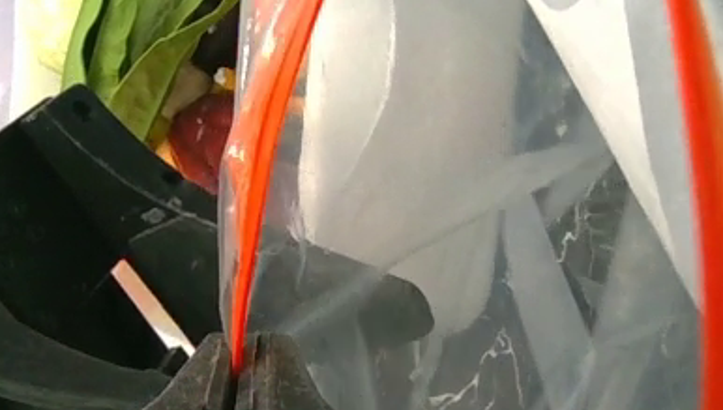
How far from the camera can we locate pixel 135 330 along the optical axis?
0.721 ft

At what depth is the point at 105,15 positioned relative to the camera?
19.29 inches

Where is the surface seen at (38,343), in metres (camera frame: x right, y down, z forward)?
(-0.069, 0.030, 0.167)

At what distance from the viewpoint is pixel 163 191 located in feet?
0.72

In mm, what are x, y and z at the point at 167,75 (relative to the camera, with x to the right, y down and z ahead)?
(-119, -79, 494)

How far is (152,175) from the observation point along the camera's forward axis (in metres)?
0.22

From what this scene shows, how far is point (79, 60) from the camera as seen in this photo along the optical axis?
493 mm

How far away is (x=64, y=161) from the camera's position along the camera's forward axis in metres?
0.22

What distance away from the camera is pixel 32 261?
0.659ft

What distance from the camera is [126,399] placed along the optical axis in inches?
6.34

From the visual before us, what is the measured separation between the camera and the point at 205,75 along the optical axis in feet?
1.78
